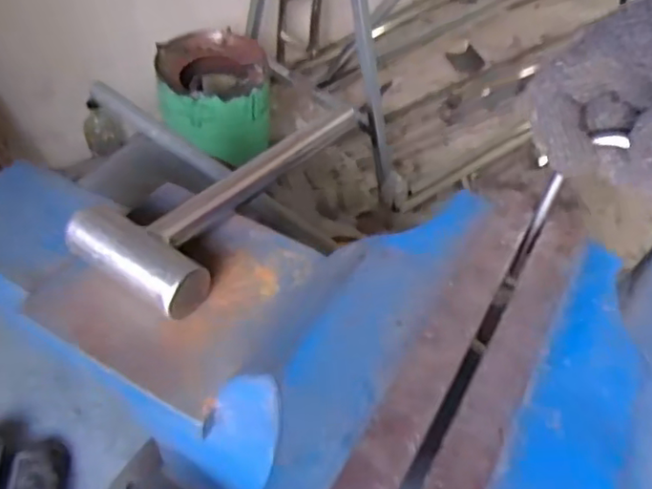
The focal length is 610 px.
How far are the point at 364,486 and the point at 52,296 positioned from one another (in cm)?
25.3

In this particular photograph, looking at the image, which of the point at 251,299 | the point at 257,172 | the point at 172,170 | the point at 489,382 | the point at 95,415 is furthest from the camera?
the point at 172,170

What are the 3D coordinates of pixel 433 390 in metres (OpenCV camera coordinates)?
(0.050, 0.067, 0.283)

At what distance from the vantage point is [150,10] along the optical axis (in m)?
1.466

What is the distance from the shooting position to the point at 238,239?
43.4cm

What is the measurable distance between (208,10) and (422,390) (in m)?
1.481

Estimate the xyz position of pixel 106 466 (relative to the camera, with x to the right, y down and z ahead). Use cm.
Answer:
(-18.3, 18.5, 51.2)

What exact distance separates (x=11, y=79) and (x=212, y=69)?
43.3 cm

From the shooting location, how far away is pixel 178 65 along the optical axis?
1296mm

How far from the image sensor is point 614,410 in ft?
0.985

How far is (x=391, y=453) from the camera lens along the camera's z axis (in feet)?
0.850

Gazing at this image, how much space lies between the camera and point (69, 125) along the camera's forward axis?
1478mm

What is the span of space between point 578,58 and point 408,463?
0.669 ft

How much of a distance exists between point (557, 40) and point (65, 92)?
1.655 meters

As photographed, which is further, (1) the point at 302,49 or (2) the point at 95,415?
(1) the point at 302,49

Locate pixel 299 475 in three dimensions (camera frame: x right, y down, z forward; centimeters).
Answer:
(-1.1, 9.9, 26.4)

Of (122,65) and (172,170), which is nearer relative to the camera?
(172,170)

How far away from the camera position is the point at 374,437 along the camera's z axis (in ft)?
0.864

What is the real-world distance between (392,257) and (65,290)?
0.215m

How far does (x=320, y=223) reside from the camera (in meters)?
0.717

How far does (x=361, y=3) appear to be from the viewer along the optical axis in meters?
1.478

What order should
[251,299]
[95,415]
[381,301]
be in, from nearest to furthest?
1. [381,301]
2. [251,299]
3. [95,415]

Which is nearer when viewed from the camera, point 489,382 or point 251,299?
point 489,382
